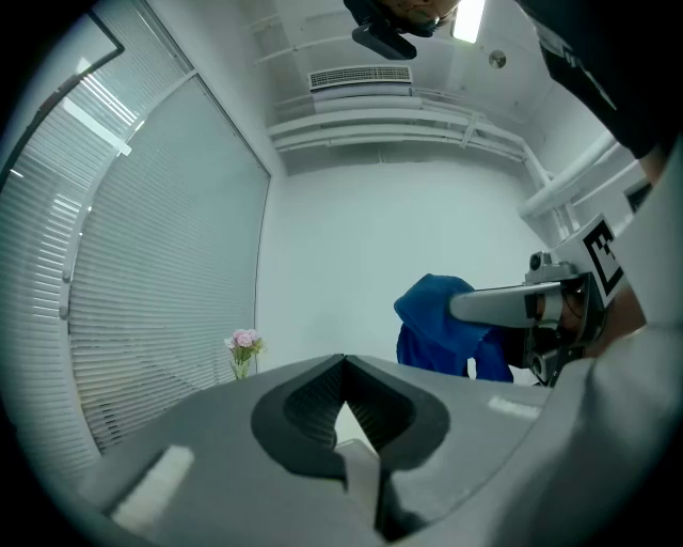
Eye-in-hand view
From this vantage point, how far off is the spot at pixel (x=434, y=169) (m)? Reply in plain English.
The distance between the lens and the spot at pixel (x=434, y=169) is 1.326 meters.
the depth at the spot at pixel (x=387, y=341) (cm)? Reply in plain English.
The spot at pixel (x=387, y=341) lies at roughly 106.8 centimeters from the camera.
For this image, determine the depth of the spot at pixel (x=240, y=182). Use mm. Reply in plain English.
The spot at pixel (x=240, y=182) has a depth from the camera of 898 millimeters.
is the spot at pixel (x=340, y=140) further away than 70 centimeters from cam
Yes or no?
yes
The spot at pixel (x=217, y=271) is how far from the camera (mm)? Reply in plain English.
Along the camera's viewing axis, the spot at pixel (x=217, y=271) is 751 millimeters out.
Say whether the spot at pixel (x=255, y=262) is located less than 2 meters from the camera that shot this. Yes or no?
yes
